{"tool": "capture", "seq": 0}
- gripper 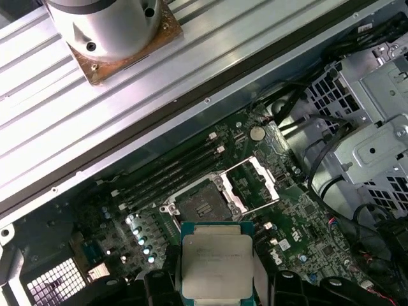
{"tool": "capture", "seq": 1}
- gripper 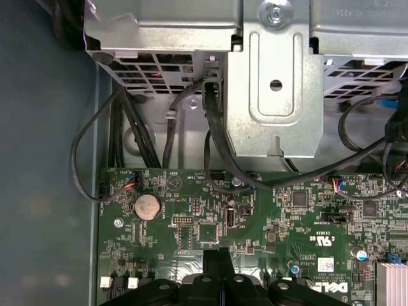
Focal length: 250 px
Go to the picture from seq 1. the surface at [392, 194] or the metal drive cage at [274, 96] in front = The metal drive cage at [274, 96].
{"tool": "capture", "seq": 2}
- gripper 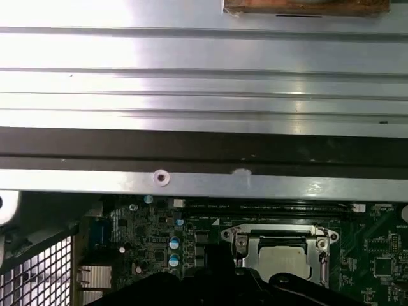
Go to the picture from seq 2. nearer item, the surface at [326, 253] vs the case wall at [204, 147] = The case wall at [204, 147].
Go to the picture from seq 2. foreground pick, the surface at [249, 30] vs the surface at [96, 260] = The surface at [96, 260].
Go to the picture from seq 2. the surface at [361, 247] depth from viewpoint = 22.0 cm.
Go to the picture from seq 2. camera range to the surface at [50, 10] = 23.9 cm.
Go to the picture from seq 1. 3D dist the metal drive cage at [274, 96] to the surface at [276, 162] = 10.4 cm.
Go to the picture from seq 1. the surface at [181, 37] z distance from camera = 12.8 cm.
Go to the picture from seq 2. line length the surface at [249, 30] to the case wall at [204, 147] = 21.4 cm.
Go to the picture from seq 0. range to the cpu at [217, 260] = 15.0 cm.
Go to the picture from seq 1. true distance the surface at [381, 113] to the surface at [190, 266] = 21.1 cm.
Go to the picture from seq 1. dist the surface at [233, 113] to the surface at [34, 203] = 11.1 cm.
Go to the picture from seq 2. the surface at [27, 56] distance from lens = 24.2 cm.
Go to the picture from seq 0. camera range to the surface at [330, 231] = 32.2 cm.
